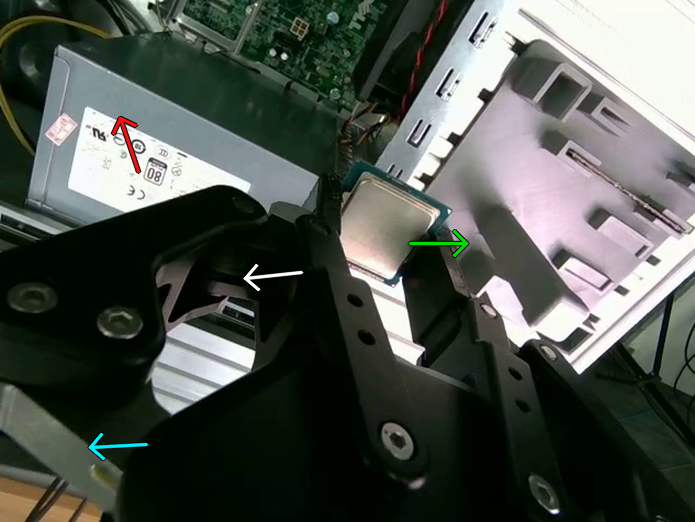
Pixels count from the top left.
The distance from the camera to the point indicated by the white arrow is 11.0 cm.
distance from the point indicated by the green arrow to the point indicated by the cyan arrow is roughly 36.9 cm
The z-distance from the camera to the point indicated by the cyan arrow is 5.9 cm.
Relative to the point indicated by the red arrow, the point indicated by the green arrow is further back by 20.6 cm.
